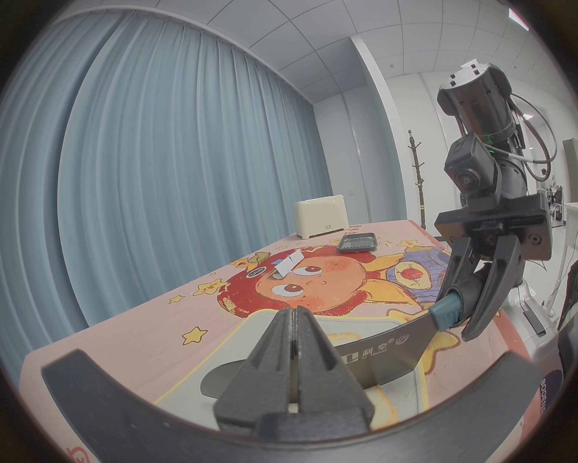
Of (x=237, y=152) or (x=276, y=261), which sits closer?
(x=276, y=261)

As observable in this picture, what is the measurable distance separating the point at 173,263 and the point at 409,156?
2567 mm

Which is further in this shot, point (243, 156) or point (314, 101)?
point (314, 101)

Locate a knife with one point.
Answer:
[385,355]

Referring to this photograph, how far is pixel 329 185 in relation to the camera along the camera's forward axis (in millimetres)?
2666

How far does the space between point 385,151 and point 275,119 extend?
5.831 ft

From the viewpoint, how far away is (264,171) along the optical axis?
1.348 meters

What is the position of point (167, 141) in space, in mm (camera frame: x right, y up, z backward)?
(-686, 509, -687)

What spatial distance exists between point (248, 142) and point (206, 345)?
1.392m

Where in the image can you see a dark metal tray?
(356, 241)

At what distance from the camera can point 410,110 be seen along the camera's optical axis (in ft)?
5.335

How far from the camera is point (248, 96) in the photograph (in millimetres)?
1210

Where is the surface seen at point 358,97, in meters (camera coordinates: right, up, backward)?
(1.217, 2.284, -2.057)

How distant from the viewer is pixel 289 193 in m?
1.652

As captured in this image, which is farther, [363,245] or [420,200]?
[420,200]

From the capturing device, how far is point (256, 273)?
37.0 centimetres

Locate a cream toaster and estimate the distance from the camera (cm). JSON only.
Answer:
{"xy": [320, 216], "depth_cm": 64.9}

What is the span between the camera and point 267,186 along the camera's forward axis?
1368 millimetres

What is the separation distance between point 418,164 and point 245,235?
2480 mm

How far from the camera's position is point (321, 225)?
65.5 cm
